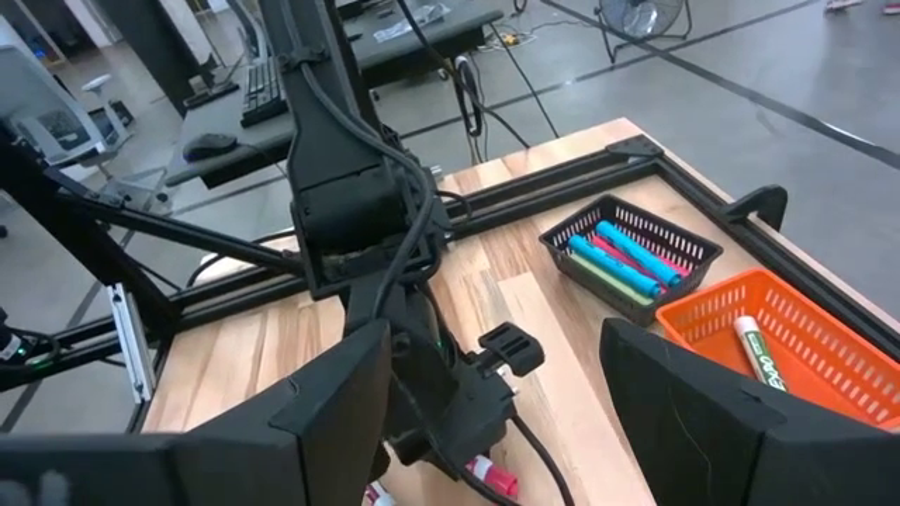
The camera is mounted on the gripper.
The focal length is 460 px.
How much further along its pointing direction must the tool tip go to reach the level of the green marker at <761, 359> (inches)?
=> Close to 9 in.
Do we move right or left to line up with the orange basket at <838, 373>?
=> Right.
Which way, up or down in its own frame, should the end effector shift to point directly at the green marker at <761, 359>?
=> Go down.
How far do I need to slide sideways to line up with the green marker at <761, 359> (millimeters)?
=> 257 mm to the right, more or less.
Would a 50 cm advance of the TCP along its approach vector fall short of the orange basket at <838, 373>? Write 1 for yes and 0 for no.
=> 0
